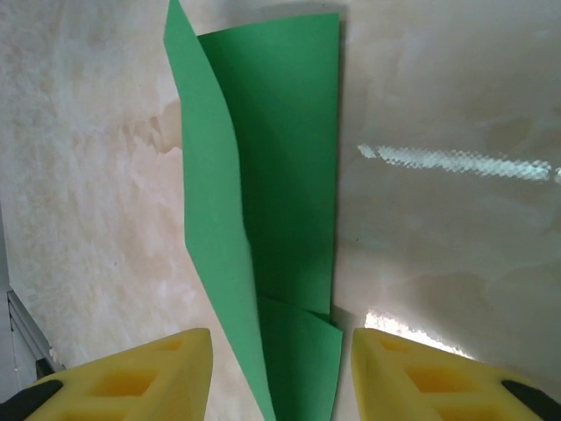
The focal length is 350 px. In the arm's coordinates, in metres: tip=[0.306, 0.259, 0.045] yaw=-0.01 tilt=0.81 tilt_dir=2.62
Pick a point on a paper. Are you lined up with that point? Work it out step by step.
Paper: pixel (275, 67)
Spot straight below the gripper: (348, 310)
Offset right in the picture ≈ -0.023 m
Offset up in the picture ≈ 0.083 m
Picture right, in the arm's axes = (cos(yaw), sin(yaw)) = (cos(-0.01), sin(-0.01)) = (1.000, -0.010)
Picture up, in the arm's axes = (-sin(yaw), cos(yaw)) = (0.010, 1.000)
Move = offset right * picture right + offset up * picture up = -0.023 * (1.000, -0.010) + 0.083 * (0.010, 1.000) = (-0.022, 0.083) m
Goal = tip + move = (0.306, 0.259) + (-0.022, 0.083) = (0.284, 0.342) m
Distance to move = sqrt((-0.022)^2 + 0.083^2) = 0.086 m
Lined up (within 0.02 m)? 0.086 >= 0.02, so no
